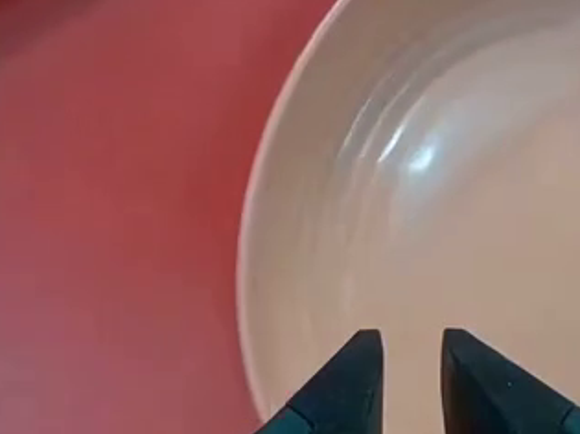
Input: What's the camera depth reading for pixel (x=199, y=26)? No need to be exact.
Output: approximately 193 mm
Input: At what distance from the camera does pixel (x=48, y=0) appear? No need to be exact.
Output: approximately 185 mm
Input: Work out how far pixel (x=150, y=164) is from the camera's viewpoint. No need to be exact.
Output: approximately 194 mm
Input: What distance is pixel (x=2, y=317) from the camera at? No need to be exact.
Output: approximately 190 mm
